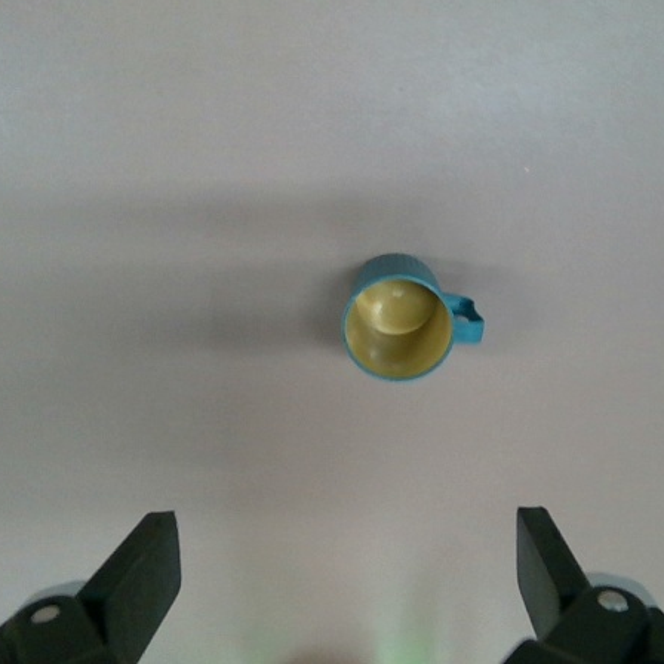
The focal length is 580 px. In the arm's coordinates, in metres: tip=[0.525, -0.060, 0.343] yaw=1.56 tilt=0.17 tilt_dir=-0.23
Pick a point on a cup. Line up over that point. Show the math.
Cup: at (403, 323)
Where the gripper would land: (383, 270)
Error right in the image ≈ 0.017 m
Error up in the image ≈ -0.043 m
Image right, in the arm's axes = (cos(yaw), sin(yaw)) = (cos(1.56), sin(1.56)) = (0.011, 1.000)
Image up, in the arm's axes = (-sin(yaw), cos(yaw)) = (-1.000, 0.011)
Move = error right * image right + error up * image up = 0.017 * (0.011, 1.000) + (-0.043) * (-1.000, 0.011) = (0.043, 0.017) m
Target = tip + move = (0.525, -0.060) + (0.043, 0.017) = (0.568, -0.043) m
Distance to move = sqrt(0.043^2 + 0.017^2) = 0.046 m
Lined up to begin with (within 0.02 m)? 0.046 >= 0.02, so no
